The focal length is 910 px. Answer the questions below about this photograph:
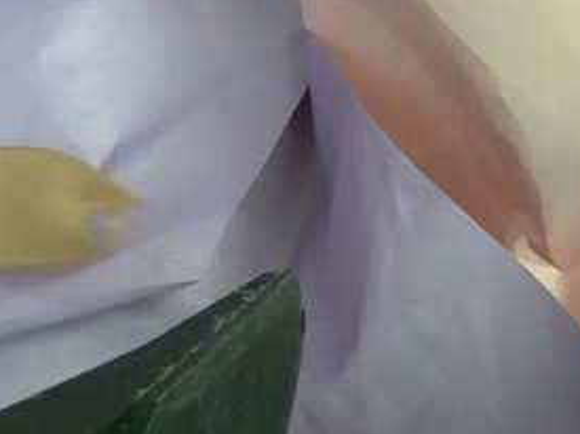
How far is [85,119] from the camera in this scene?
225 mm

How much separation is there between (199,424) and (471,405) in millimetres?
59

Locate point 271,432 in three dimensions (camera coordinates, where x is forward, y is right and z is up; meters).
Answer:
(0.139, -0.002, -0.032)

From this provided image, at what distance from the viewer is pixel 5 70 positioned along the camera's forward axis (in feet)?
0.741

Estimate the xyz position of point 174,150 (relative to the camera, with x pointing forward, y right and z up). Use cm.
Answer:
(22.5, -2.5, 1.6)

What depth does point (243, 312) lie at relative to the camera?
0.427ft

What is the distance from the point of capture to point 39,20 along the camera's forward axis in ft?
0.753

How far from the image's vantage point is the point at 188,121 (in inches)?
8.94

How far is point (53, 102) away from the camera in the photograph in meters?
0.225

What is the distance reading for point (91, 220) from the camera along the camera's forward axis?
0.215 meters

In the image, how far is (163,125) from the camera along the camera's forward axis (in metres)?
0.227

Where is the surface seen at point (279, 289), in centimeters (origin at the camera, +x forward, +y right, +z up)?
(14.3, -0.1, -1.1)

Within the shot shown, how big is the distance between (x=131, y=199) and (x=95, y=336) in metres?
0.032

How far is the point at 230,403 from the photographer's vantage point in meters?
0.121
